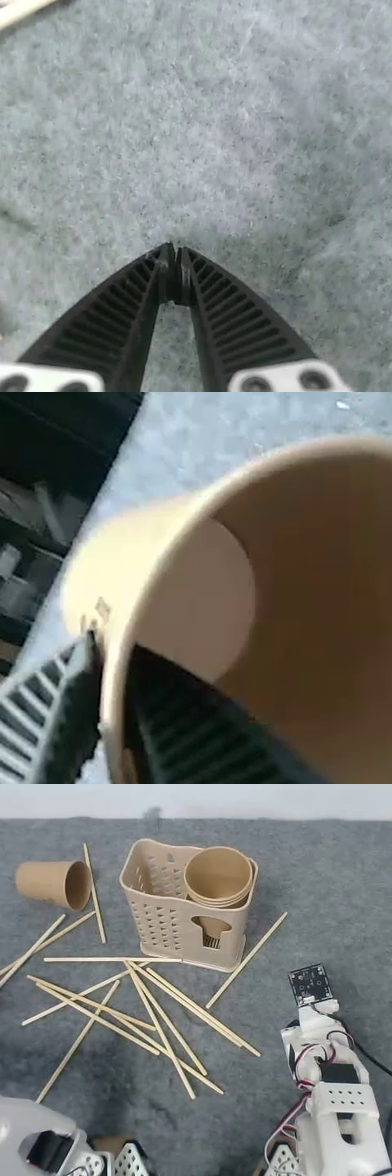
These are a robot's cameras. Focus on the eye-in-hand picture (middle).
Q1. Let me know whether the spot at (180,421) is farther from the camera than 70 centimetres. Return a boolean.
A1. false

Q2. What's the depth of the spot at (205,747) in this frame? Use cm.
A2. It's roughly 9.9 centimetres from the lens.

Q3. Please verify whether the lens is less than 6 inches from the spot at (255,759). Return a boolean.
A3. true

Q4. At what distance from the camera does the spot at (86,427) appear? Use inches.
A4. That's 51.4 inches.

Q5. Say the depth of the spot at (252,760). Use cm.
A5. About 9.6 centimetres.

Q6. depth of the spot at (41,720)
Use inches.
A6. Its depth is about 4.1 inches.

